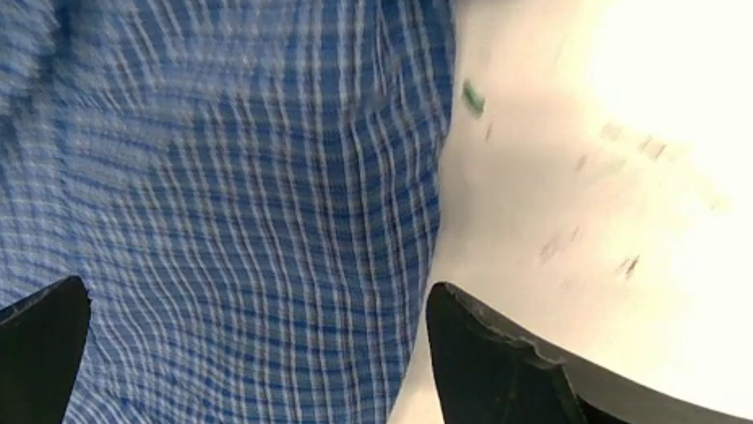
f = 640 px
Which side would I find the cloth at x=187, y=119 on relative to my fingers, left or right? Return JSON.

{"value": "left"}

